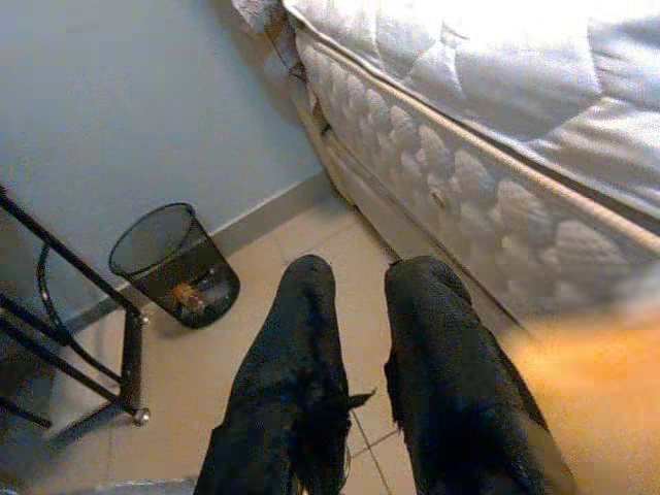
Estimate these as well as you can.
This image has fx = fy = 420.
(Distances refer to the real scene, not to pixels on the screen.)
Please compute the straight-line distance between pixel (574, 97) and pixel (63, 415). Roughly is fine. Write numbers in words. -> fifty inches
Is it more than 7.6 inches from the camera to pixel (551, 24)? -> yes
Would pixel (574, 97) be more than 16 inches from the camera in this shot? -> no
